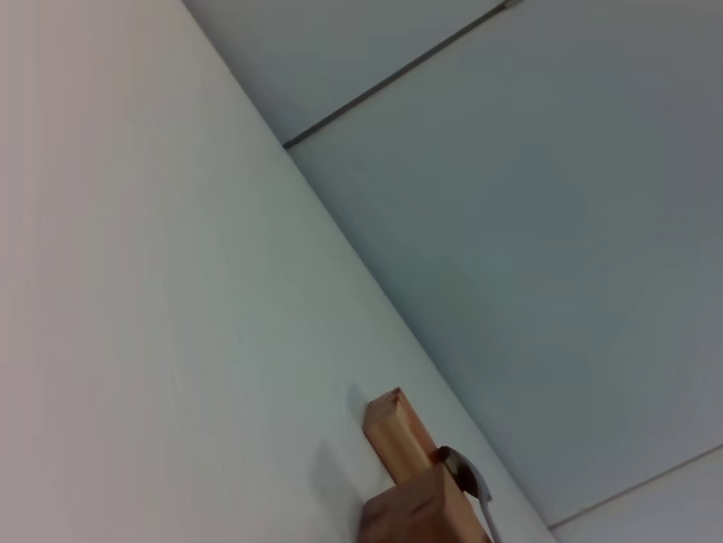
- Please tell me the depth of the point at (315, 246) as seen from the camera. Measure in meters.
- approx. 0.374 metres
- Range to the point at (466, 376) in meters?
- approx. 0.536 metres
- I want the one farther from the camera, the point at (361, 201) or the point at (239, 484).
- the point at (361, 201)
